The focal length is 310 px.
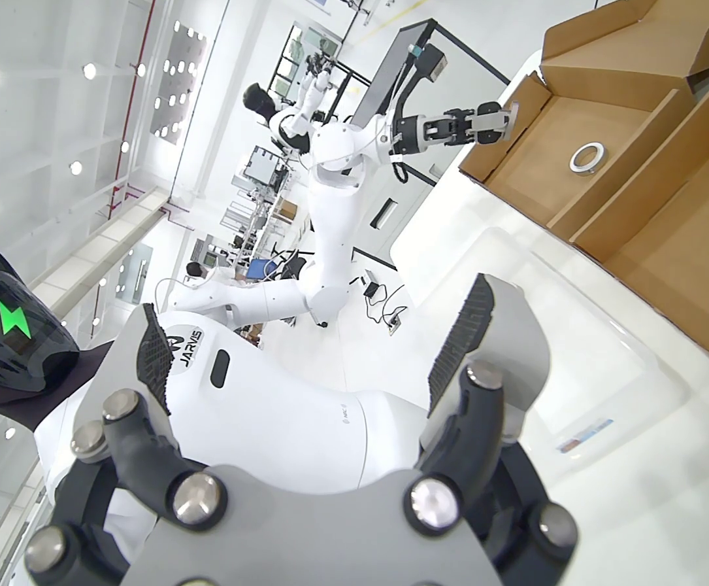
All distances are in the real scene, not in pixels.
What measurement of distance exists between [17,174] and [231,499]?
4.522 meters

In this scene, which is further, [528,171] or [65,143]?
[65,143]

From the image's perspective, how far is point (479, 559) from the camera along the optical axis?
0.051 metres

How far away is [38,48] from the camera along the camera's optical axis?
2.479 meters

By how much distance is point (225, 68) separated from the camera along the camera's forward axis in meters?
4.311

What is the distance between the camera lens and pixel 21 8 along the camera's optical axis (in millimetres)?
2142

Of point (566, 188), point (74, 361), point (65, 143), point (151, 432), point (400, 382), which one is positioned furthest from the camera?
point (65, 143)

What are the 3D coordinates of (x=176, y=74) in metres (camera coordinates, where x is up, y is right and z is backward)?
(3.288, -2.696, -4.293)

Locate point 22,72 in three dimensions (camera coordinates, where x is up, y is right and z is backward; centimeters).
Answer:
(209.1, -312.5, -239.7)

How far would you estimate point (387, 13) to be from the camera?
12.954ft

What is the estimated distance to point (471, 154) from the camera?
0.678 metres

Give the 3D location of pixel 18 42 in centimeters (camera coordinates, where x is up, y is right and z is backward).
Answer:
(229.8, -304.8, -226.1)

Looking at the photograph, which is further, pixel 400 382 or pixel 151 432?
pixel 400 382

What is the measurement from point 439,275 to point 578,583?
1.756 ft

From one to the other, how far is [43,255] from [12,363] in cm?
479.7

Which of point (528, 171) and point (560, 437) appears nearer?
point (560, 437)

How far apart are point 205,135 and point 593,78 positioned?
5509 millimetres

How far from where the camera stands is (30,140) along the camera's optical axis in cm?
281.0

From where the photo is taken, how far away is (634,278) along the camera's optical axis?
39.0cm

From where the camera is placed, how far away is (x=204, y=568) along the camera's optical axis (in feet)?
0.149

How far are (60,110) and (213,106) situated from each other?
2031 millimetres

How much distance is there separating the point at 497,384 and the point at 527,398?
1.2 cm

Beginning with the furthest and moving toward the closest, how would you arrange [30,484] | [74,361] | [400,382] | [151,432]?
[30,484]
[400,382]
[74,361]
[151,432]
